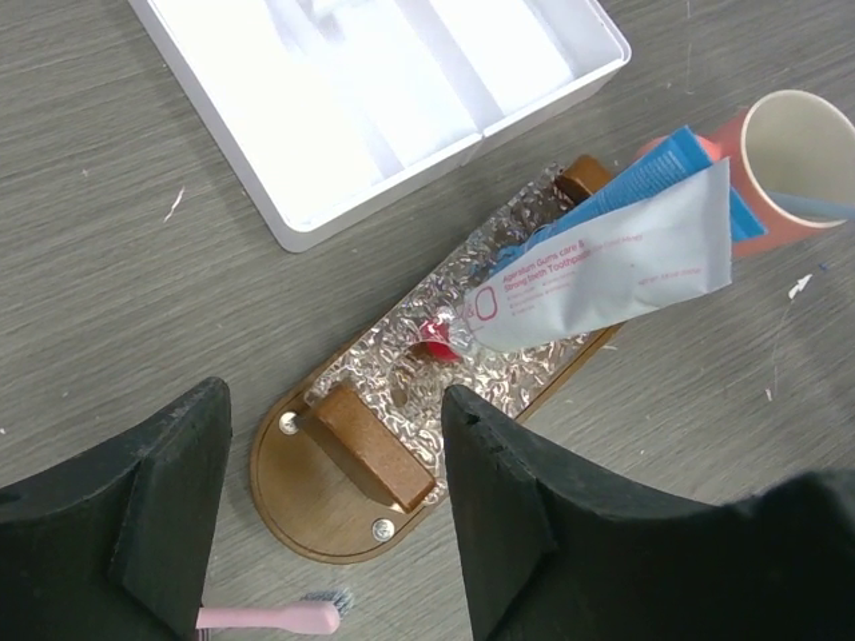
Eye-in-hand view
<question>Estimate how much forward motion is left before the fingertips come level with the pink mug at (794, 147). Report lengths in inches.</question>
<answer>about 8.7in</answer>
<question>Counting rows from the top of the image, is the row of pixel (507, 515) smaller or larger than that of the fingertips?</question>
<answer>larger</answer>
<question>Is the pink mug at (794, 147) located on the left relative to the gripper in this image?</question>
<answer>no</answer>
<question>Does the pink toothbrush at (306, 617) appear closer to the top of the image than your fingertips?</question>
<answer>no</answer>
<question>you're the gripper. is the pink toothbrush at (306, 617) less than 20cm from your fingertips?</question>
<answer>yes</answer>
